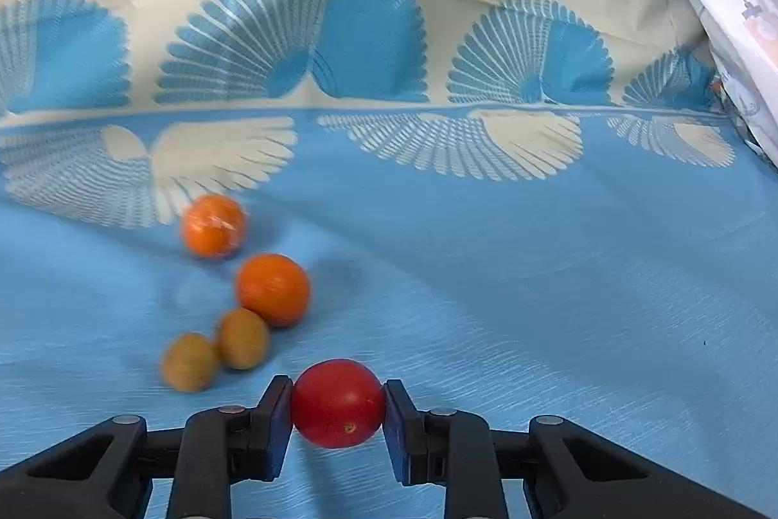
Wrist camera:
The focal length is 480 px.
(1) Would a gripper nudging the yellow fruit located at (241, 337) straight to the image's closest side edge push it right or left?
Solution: left
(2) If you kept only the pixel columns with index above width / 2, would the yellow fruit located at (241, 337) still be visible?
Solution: no
